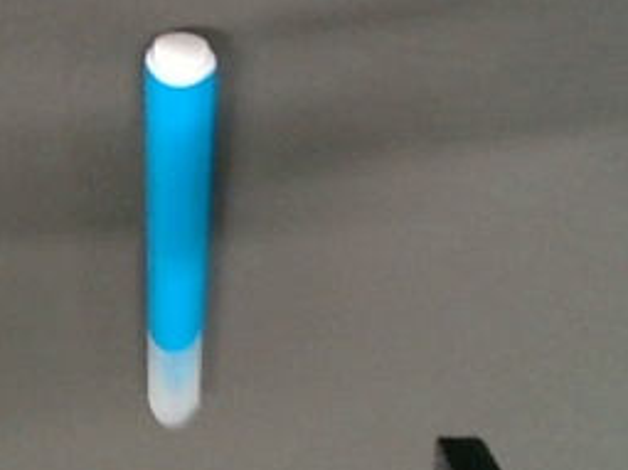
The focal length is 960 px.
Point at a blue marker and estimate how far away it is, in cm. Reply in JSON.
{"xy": [181, 60], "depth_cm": 20.2}
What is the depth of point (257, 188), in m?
0.234
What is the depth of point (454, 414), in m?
0.284
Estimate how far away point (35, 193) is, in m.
0.241
